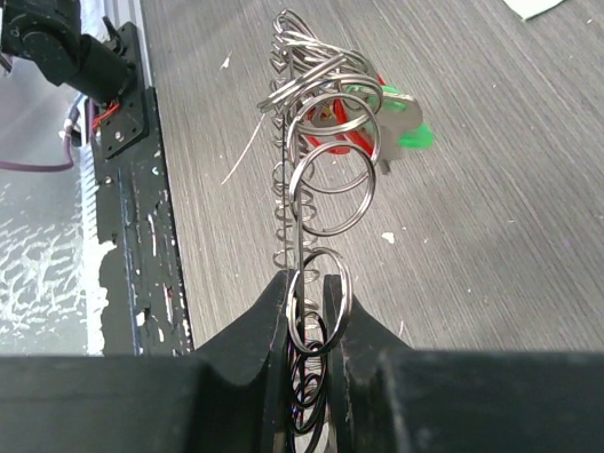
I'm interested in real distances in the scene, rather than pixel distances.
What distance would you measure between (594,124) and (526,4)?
0.356ft

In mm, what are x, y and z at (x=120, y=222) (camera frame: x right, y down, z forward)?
(-193, -4, 484)

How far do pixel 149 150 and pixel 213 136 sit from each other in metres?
0.09

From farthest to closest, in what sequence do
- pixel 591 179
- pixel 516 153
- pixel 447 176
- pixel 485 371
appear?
1. pixel 447 176
2. pixel 516 153
3. pixel 591 179
4. pixel 485 371

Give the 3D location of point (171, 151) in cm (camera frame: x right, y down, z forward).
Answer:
(-13.9, -8.0, 48.2)

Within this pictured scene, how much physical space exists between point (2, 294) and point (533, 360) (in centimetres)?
65.9

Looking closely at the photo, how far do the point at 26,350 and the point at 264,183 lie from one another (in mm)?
338

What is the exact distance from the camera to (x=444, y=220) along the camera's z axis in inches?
11.97

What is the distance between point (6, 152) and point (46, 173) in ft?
0.47

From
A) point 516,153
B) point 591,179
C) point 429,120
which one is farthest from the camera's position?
point 429,120

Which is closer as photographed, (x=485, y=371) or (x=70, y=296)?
(x=485, y=371)

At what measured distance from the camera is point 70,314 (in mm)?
480

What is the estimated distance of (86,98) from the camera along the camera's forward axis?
23.98 inches

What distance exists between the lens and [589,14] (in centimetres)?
29.4

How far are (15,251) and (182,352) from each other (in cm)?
33.2

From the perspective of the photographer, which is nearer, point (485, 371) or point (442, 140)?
point (485, 371)

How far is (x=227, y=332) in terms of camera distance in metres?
0.10

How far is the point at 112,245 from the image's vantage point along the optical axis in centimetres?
47.8

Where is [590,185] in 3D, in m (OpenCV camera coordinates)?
(0.174, -0.024, 0.263)

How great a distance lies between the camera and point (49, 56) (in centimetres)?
46.2

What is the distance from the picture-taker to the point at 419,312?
0.29 m

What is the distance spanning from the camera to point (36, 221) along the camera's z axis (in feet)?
1.88

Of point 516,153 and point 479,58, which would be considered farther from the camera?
point 479,58
